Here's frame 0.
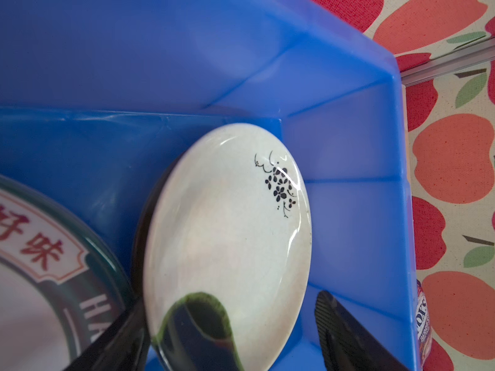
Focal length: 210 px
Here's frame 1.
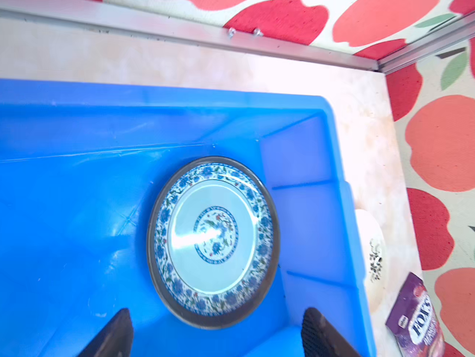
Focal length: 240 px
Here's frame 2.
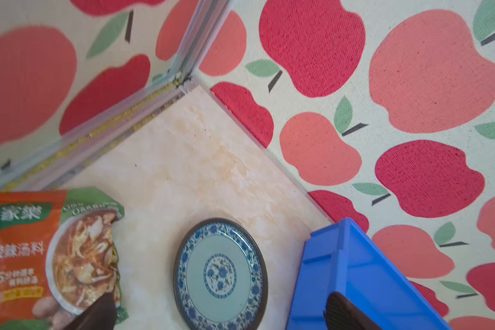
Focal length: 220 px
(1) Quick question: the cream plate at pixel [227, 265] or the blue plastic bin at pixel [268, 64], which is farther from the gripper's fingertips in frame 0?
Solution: the blue plastic bin
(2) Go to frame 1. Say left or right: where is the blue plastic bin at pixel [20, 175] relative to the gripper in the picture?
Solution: left
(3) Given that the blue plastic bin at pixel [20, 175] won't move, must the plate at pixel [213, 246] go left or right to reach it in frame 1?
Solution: left
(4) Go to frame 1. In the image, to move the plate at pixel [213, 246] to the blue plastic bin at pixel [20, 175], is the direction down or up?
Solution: up
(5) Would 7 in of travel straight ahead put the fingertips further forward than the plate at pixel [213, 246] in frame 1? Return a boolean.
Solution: true
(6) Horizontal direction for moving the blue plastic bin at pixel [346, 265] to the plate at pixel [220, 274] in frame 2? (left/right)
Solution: left
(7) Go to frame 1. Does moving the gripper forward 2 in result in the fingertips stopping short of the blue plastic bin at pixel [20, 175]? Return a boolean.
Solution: true
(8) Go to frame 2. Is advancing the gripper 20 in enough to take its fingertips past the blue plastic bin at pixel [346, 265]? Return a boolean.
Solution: true
